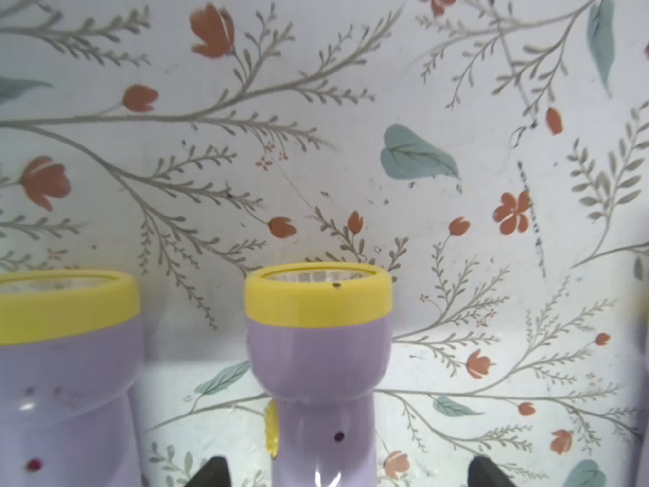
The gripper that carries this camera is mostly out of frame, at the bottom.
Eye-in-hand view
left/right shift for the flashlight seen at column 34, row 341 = left 7.9 cm
